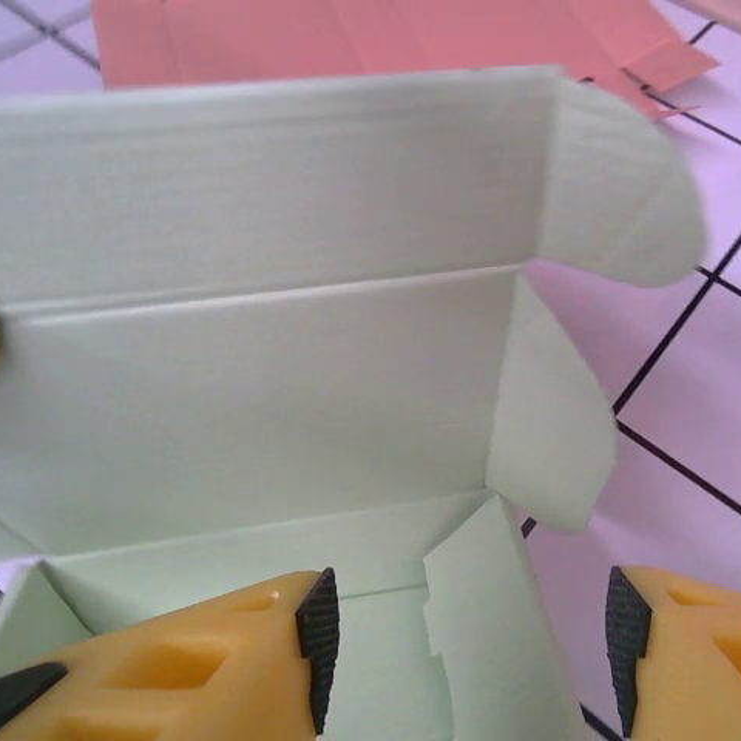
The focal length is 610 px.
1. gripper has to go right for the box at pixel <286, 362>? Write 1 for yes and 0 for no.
0
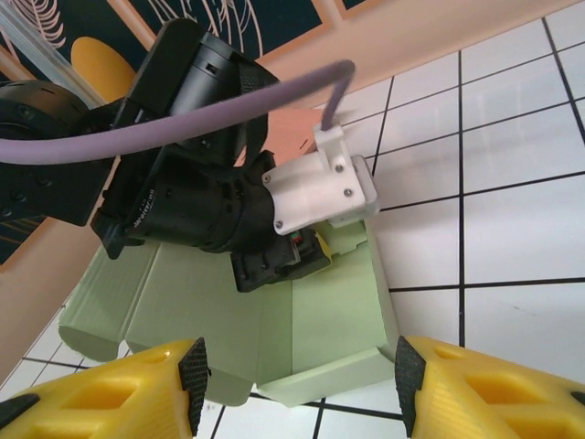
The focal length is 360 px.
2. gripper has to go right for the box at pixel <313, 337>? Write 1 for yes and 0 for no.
1
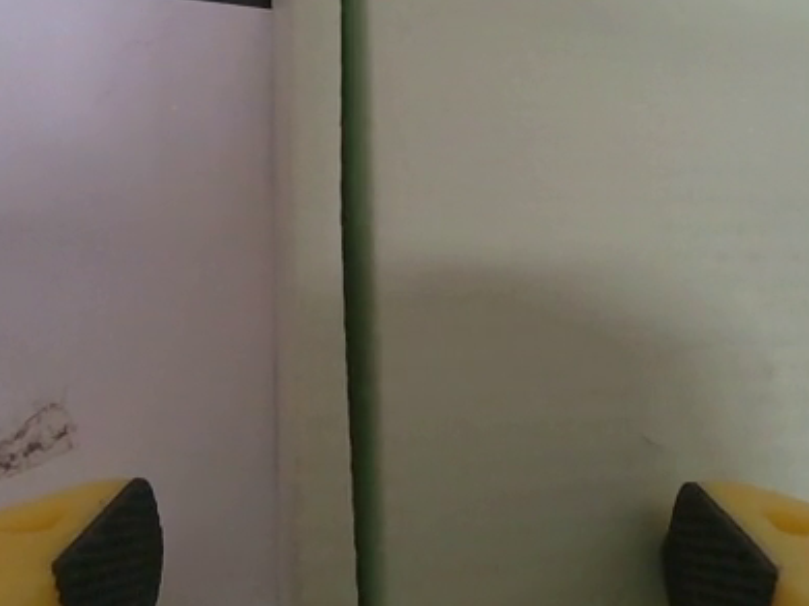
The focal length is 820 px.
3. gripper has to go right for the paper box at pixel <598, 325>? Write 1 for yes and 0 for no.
1
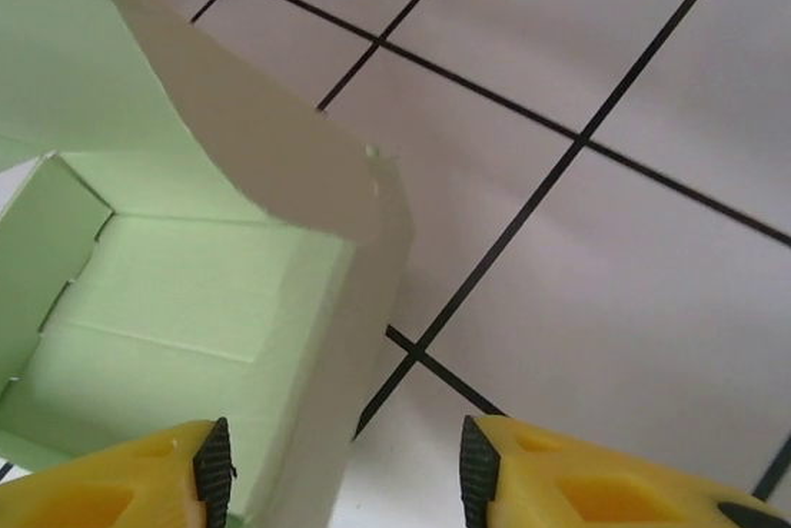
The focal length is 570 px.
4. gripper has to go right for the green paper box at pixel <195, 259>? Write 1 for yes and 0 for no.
0
